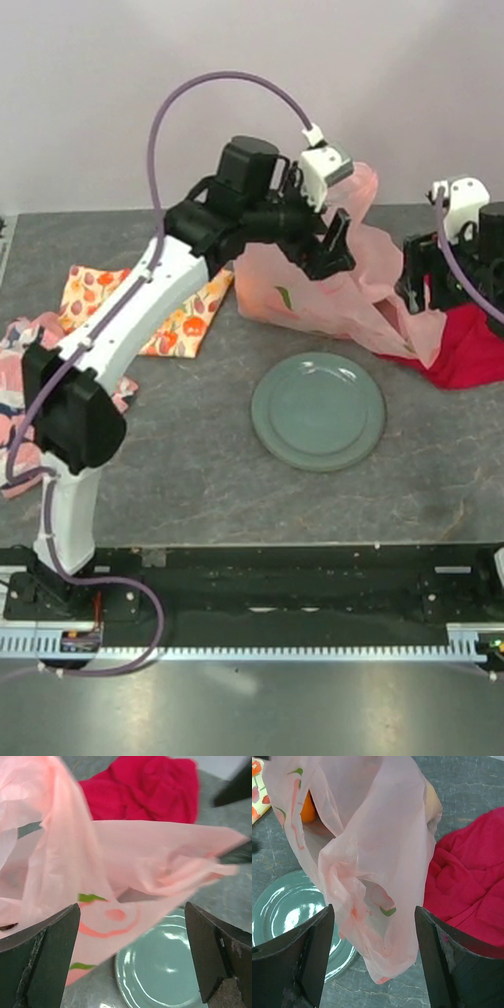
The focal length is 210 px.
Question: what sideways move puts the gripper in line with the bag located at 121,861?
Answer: Left: 1.2 cm

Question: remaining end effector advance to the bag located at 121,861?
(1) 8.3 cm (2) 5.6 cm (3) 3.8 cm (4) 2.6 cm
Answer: 1

